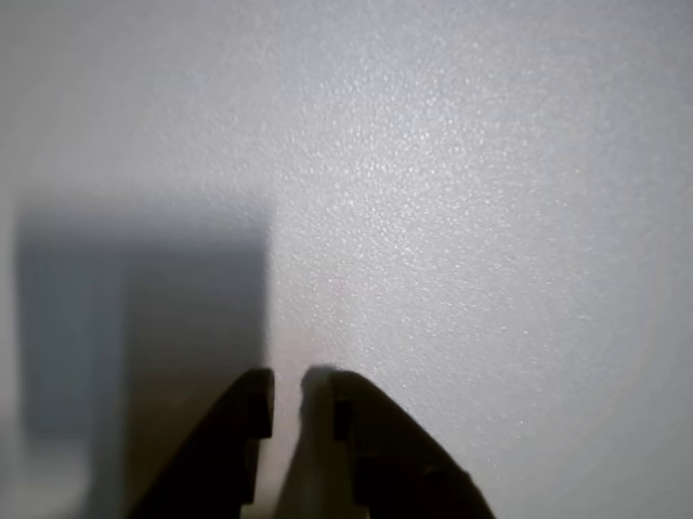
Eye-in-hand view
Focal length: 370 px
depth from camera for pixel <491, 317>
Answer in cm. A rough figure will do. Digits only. 9
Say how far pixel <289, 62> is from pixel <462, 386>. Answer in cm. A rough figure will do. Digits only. 9
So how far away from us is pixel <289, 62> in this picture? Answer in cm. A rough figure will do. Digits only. 8
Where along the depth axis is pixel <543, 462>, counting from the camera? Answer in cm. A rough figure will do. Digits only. 10
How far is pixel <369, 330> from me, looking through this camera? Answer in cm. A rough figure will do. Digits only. 9
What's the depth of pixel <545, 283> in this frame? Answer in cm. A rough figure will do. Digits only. 9
